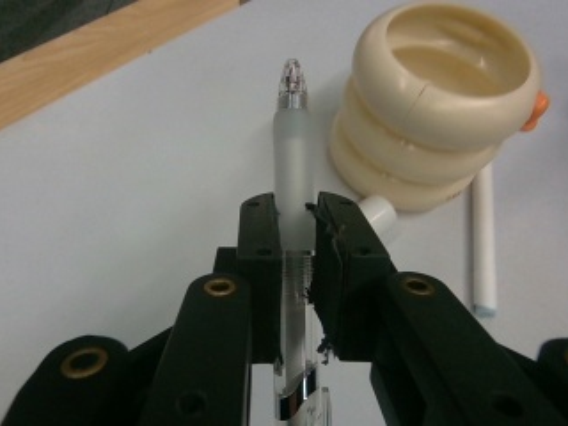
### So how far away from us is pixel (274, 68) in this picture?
0.335m.

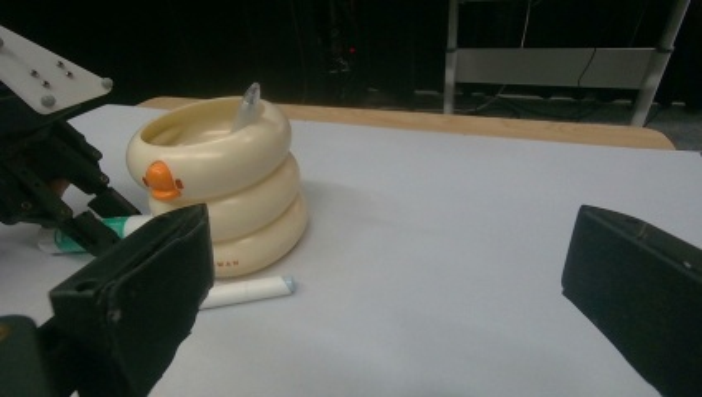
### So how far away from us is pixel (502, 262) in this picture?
0.234m.

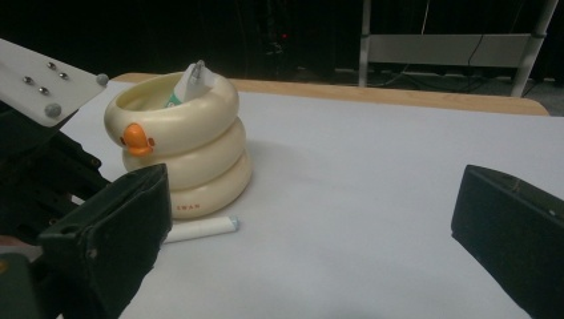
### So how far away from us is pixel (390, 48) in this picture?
1.555m.

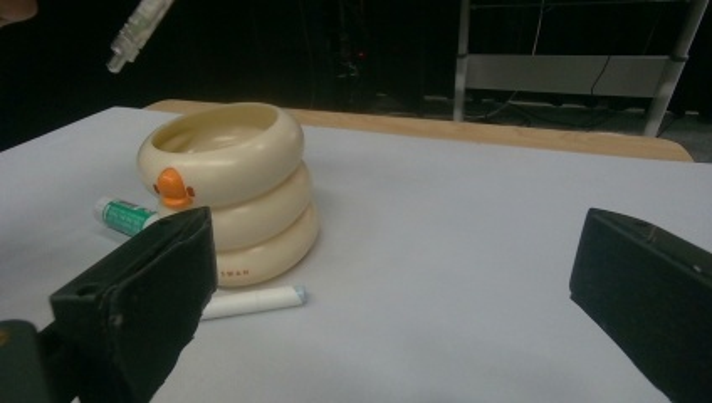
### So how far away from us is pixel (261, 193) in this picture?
0.214m.

